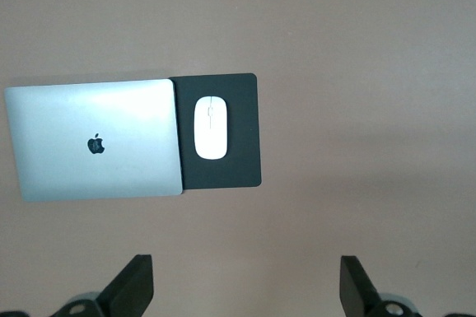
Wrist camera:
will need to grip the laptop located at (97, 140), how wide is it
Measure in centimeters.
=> about 21.1 cm
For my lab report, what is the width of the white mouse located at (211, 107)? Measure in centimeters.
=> about 5.8 cm
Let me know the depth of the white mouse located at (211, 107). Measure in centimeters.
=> about 56.8 cm
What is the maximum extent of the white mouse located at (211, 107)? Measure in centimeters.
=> about 11.3 cm
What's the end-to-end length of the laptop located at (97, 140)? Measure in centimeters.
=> about 30.2 cm
